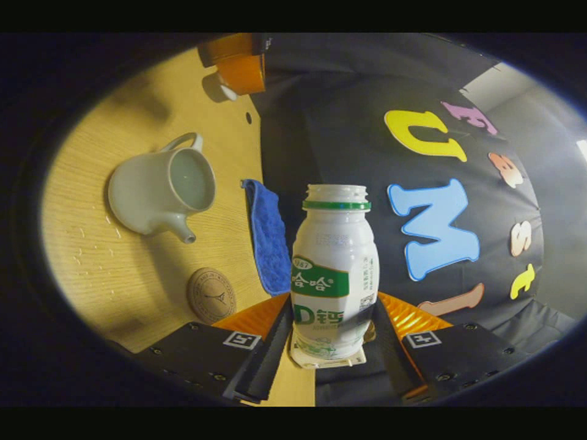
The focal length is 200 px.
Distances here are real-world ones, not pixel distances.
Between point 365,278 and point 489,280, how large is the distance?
696 millimetres

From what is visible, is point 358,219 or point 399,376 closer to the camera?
point 399,376

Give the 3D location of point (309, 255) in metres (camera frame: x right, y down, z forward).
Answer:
(0.009, 0.022, 0.108)

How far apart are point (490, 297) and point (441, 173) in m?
0.532

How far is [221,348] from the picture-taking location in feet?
0.213

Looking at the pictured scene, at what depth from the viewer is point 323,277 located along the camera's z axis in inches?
4.09

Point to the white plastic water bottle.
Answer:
(335, 269)

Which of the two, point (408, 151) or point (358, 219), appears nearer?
point (358, 219)

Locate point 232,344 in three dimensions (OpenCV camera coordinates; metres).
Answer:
(-0.030, 0.060, 0.069)

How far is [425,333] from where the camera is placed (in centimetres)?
6.4

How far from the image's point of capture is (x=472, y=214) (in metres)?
0.440

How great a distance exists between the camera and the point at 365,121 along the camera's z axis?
608mm

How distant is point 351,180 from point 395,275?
33.1 centimetres

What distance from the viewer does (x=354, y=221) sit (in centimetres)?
10.8

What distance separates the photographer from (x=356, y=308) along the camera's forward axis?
4.18 inches

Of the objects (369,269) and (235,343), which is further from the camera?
(369,269)

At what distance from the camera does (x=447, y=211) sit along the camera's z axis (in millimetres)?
463

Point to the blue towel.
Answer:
[268,241]

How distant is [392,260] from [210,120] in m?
0.567

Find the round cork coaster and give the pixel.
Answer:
(211, 295)

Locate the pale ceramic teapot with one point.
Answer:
[159, 192]

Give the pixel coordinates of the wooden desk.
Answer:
(98, 269)
